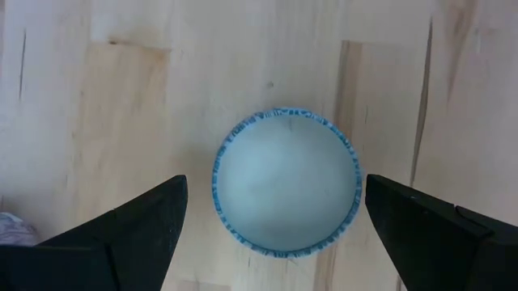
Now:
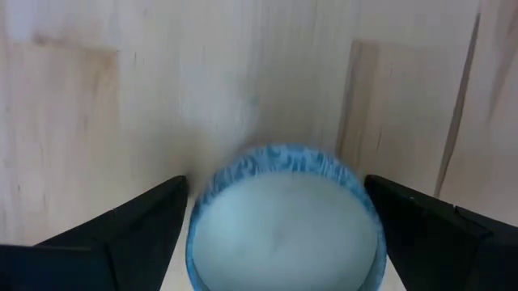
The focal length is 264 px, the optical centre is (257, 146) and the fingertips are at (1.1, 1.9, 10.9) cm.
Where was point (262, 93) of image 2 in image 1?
[276, 81]
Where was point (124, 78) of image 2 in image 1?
[172, 69]
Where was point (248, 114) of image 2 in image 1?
[265, 98]
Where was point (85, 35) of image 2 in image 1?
[147, 36]
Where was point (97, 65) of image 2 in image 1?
[152, 60]
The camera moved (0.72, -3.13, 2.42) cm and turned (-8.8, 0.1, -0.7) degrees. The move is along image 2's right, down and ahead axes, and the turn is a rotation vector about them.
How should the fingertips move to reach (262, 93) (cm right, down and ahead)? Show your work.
Same point in image 1: (276, 81)
Lens distortion: small
Without the rotation = (276, 81) rotated by (8.8, -0.1, 0.7) degrees = (278, 36)
Parallax in y = 36 - 93 = -57 px
Pixels from centre = 36 - 146 = -110 px
Depth = (focal length · move down - pixels from centre · move ahead) / parallax = (264 · (-3.13) - (-110) · 2.42) / (-57) = (-826.32 - (-266.2)) / (-57) = -560.12 / (-57) = 9.8 cm
Right of the camera = (x - centre x) · depth / focal length = (262 - 257) · 9.8 / 264 = 0.2 cm
Down from the camera = (y - centre y) · depth / focal length = (93 - 146) · 9.8 / 264 = -2.0 cm
From the fingertips = (right, down, depth) - fingertips = (0.2, -2.0, 9.8) - (1.1, 1.9, 10.9) = (-0.9, -3.9, -1.1) cm
Between the fingers? no
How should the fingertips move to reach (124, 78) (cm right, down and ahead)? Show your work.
Same point in image 1: (172, 69)
Lens distortion: small
Without the rotation = (172, 69) rotated by (8.8, -0.1, 0.7) degrees = (168, 21)
Parallax in y = 21 - 78 = -57 px
Pixels from centre = 21 - 146 = -125 px
Depth = (focal length · move down - pixels from centre · move ahead) / parallax = (264 · (-3.13) - (-125) · 2.42) / (-57) = (-826.32 - (-302.5)) / (-57) = -523.82 / (-57) = 9.2 cm
Right of the camera = (x - centre x) · depth / focal length = (124 - 257) · 9.2 / 264 = -4.6 cm
Down from the camera = (y - centre y) · depth / focal length = (78 - 146) · 9.2 / 264 = -2.4 cm
From the fingertips = (right, down, depth) - fingertips = (-4.6, -2.4, 9.2) - (1.1, 1.9, 10.9) = (-5.7, -4.3, -1.7) cm
Between the fingers? no
